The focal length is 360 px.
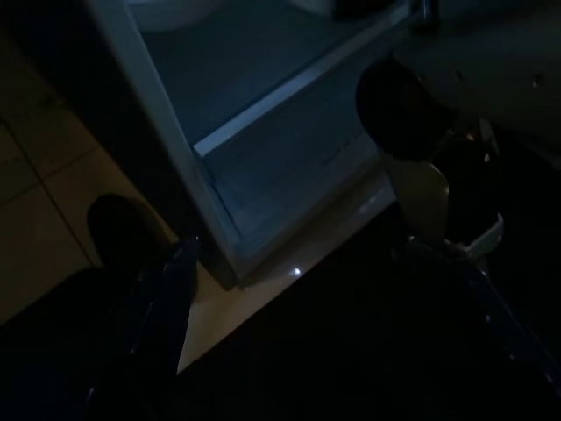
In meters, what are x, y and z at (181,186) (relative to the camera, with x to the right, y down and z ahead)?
(-0.078, -0.018, 0.273)

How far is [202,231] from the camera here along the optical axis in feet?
1.13

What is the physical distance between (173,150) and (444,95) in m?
0.17

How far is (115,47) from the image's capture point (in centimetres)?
16.3

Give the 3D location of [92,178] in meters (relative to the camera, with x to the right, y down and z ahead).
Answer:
(-0.324, -0.054, 0.604)

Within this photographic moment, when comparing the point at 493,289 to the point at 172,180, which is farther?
the point at 172,180

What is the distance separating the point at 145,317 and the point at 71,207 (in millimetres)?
615

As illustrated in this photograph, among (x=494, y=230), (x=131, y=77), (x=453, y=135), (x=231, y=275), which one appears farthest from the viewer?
(x=231, y=275)

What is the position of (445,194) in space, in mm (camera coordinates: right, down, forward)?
(138, -14, 301)

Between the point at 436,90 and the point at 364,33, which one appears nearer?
the point at 436,90

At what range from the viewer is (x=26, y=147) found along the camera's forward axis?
650 mm

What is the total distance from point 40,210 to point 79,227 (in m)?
0.08

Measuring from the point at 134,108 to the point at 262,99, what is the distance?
0.566ft

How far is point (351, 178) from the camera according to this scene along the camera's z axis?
51.3 centimetres

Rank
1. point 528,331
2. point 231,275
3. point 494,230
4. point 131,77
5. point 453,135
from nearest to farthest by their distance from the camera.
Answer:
point 528,331 → point 131,77 → point 453,135 → point 494,230 → point 231,275

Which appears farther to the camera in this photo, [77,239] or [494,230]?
[77,239]

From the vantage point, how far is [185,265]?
0.10m

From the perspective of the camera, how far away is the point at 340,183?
50.6 cm

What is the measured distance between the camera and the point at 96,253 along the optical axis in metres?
0.54

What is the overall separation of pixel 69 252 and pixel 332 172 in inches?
16.94

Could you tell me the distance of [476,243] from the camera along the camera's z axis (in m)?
0.35

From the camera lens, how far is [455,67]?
0.19 metres

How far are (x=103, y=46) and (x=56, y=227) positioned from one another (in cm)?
51.0
